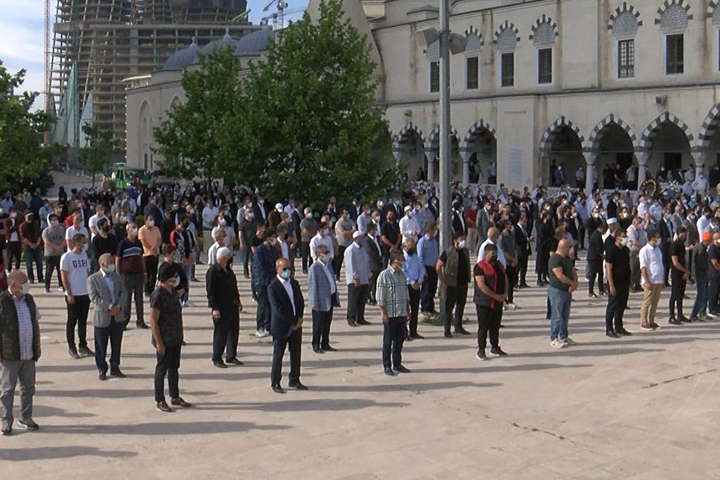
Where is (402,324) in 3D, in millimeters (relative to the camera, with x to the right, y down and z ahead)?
(474, 947, 11023)

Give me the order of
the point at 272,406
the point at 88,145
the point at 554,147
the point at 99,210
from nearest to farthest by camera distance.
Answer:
1. the point at 272,406
2. the point at 99,210
3. the point at 554,147
4. the point at 88,145

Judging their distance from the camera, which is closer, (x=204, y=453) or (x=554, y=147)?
(x=204, y=453)

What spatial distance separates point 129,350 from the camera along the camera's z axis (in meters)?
12.4

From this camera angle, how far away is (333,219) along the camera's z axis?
20.6m

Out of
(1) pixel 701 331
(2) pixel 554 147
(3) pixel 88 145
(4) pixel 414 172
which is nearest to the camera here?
(1) pixel 701 331

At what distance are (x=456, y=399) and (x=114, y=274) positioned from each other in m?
4.01

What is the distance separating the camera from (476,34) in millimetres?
39837

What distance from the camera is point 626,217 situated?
19.5m

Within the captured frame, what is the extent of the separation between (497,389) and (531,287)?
8.16m

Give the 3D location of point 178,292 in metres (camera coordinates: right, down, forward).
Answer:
(-1.81, 0.53, 9.80)

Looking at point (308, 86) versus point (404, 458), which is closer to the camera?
point (404, 458)

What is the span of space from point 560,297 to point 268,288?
4.25m

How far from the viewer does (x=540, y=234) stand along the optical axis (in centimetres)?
1874

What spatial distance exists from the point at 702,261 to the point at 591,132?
2111cm

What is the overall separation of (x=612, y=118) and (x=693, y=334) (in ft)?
72.3

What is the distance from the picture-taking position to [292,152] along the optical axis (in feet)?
80.0

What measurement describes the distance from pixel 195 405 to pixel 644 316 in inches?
280

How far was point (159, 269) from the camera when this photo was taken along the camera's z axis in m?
9.64

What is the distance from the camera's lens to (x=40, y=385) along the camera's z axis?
35.1 ft

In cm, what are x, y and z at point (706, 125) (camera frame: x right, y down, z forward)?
(1117, -370, 3175)

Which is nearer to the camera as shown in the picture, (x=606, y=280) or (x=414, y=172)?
(x=606, y=280)

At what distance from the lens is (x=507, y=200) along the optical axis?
27.5 m
